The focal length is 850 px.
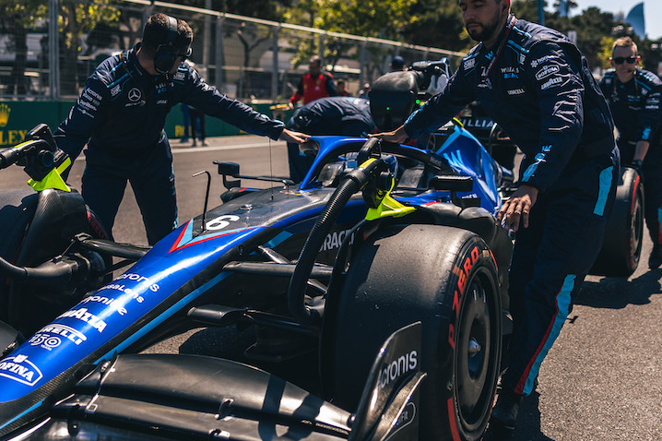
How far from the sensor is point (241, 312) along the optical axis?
3106mm

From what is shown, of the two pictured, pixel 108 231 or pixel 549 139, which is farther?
pixel 108 231

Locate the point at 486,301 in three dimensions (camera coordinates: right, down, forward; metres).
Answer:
(0.57, 0.30, 3.23)

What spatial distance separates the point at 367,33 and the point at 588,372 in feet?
105

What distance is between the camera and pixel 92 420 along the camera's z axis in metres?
2.34

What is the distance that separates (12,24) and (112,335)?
43.8ft

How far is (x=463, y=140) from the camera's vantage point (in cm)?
540

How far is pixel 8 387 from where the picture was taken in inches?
92.1

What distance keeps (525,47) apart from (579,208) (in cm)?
70

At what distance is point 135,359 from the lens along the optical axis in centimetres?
261

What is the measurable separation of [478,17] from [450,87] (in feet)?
1.46

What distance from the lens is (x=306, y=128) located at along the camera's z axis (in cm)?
669

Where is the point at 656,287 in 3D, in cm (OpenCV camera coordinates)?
(234, 48, 634)

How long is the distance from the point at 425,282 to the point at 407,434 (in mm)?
503

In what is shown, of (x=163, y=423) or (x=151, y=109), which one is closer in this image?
(x=163, y=423)

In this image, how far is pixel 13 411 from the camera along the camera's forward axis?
2.29 meters

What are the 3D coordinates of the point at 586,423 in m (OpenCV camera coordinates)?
(1.05, 0.83, 3.62)

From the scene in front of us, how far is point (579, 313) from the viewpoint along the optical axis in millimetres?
5492

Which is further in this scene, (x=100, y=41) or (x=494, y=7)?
(x=100, y=41)

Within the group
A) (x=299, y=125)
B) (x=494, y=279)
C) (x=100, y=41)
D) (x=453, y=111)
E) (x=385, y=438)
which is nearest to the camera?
(x=385, y=438)

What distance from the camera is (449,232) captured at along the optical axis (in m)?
3.00

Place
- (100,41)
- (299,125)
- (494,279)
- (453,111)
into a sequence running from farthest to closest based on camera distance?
(100,41) → (299,125) → (453,111) → (494,279)

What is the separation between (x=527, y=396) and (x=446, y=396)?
3.95ft
